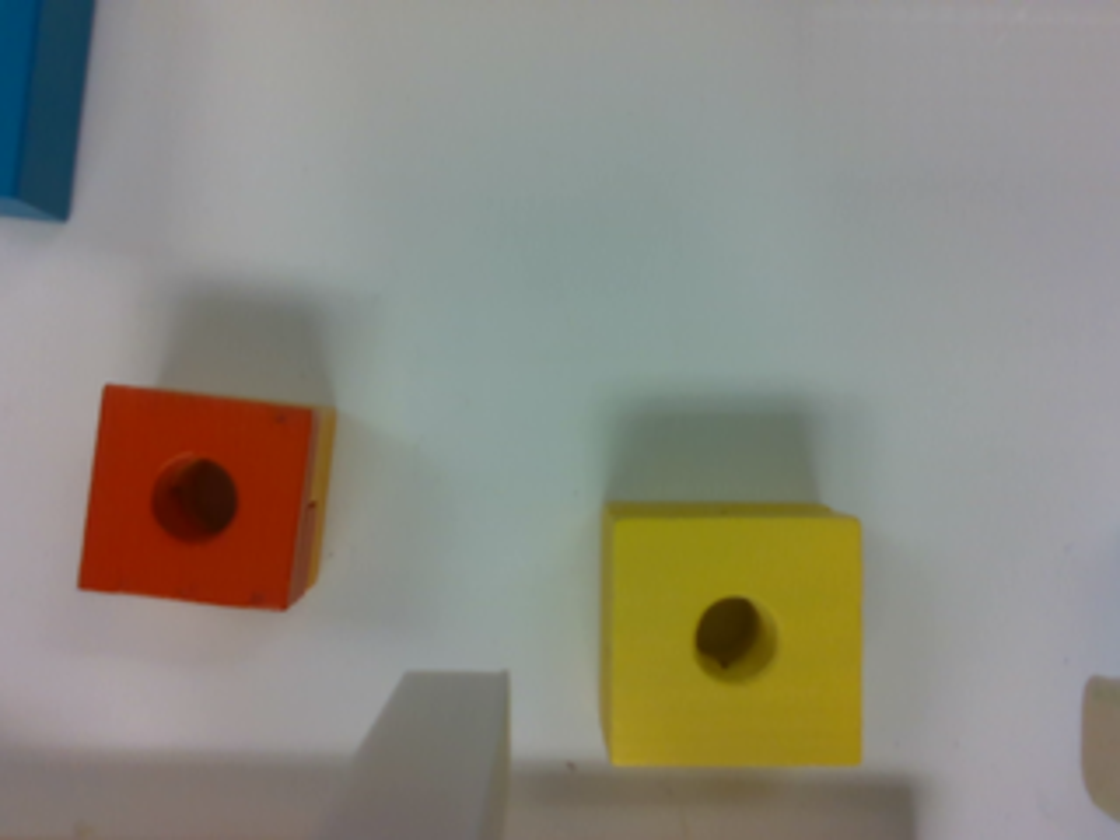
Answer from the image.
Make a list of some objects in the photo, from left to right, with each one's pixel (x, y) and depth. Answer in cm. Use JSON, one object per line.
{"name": "blue block", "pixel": [43, 43], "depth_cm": 21.5}
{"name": "red block", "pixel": [201, 498], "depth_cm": 22.9}
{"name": "yellow block", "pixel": [327, 418], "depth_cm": 22.9}
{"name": "yellow block", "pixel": [733, 631], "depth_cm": 23.9}

